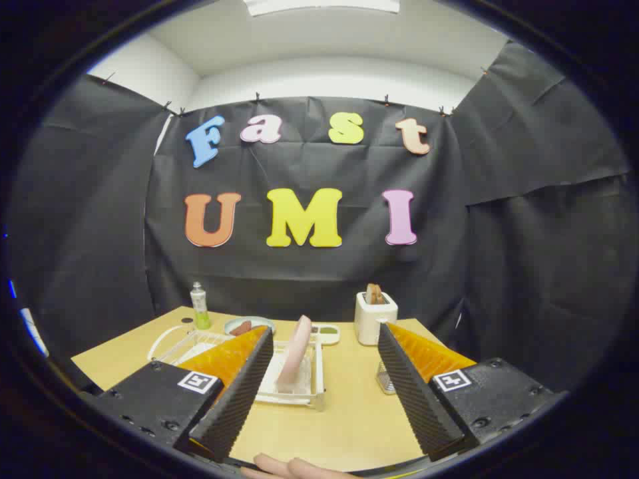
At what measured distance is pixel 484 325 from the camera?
0.70m

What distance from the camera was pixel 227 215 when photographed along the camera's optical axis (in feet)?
3.20

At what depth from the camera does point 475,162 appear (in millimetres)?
834

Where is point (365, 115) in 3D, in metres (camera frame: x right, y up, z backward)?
(0.257, 0.834, -1.029)

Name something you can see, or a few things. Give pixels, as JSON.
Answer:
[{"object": "white wire rack", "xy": [295, 392]}, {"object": "round pale-pink plate", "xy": [295, 352]}, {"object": "smooth wooden desk", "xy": [347, 419]}]

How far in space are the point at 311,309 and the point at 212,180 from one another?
2.932ft

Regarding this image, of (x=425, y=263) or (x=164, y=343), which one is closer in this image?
(x=164, y=343)

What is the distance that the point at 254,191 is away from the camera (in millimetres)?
987

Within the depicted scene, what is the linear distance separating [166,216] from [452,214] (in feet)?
5.04

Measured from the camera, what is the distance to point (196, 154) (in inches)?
38.14

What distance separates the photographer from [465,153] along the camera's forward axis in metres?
0.91

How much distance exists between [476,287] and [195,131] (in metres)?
1.86

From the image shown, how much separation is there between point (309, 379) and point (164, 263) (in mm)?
983

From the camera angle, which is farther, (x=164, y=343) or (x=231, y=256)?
(x=231, y=256)

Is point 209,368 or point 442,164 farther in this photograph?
point 442,164

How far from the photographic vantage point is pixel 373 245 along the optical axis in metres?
0.99

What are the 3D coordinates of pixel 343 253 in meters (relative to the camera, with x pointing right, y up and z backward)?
(0.109, -0.076, -0.987)

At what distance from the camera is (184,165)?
0.97 metres
